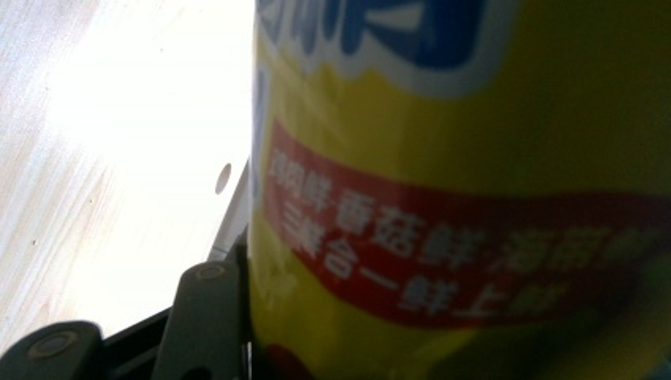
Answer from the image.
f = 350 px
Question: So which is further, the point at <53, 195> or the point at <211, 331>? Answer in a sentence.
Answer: The point at <53, 195> is the farther one.

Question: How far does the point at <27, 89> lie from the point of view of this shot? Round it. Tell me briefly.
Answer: Roughly 7 in.

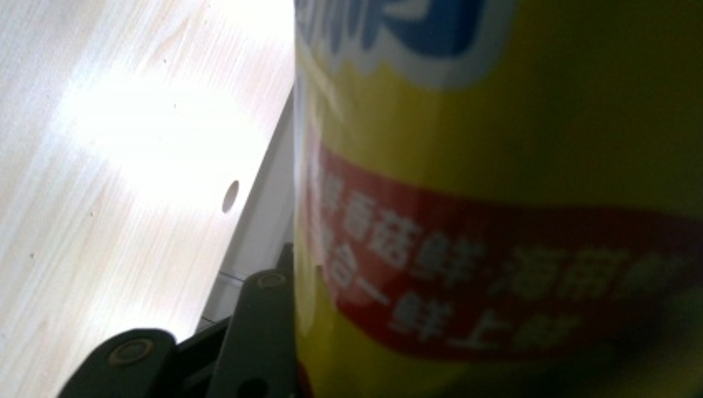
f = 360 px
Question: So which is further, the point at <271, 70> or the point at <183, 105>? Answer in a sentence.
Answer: The point at <271, 70> is the farther one.

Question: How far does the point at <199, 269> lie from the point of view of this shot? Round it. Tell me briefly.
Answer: Roughly 19 in.

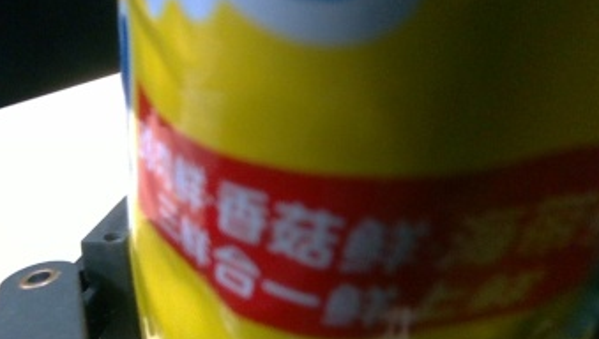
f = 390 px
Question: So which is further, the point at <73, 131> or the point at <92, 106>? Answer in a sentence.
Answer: The point at <92, 106> is the farther one.

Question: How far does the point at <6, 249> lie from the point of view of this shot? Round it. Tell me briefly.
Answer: Roughly 9 in.

